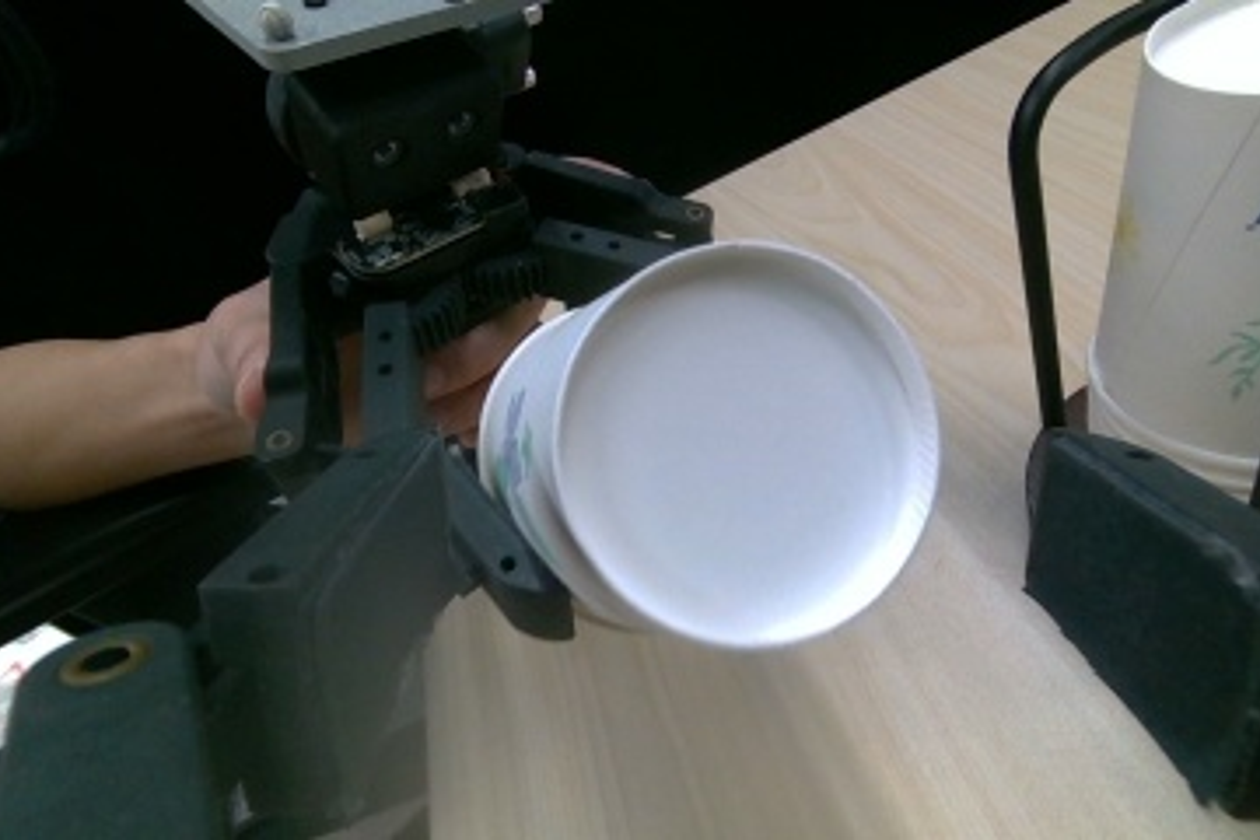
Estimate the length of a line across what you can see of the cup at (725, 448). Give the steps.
Real size ≈ 5.1 cm
Endpoints: (606, 294), (854, 615)
Size in the image = √((854 − 606)² + (615 − 294)²) = 406 px
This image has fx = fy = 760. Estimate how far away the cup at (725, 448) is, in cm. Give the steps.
Depth = focal length × real size ÷ size in the image = 760 × 5.1 ÷ 406 = 9.5 cm
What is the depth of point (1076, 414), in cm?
24.0
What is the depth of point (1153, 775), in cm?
17.6
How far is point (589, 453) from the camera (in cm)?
9.3
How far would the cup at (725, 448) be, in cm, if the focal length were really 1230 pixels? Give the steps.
Depth = focal length × real size ÷ size in the image = 1230 × 5.1 ÷ 406 = 15.5 cm
